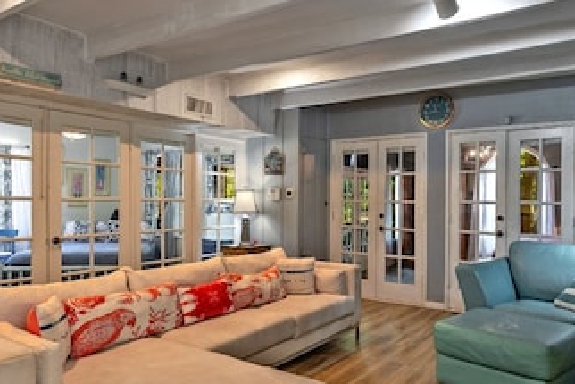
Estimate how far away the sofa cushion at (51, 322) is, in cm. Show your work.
Edges: (52, 296), (66, 355)
Physical span ≈ 29.3 cm
Apparent span = √((66 − 52)² + (355 − 296)²) = 61 px
Focal length ≈ 470 px
Distance from the camera = focal length × physical span / apparent span = 470 × 29.3 / 61 = 225.8 cm
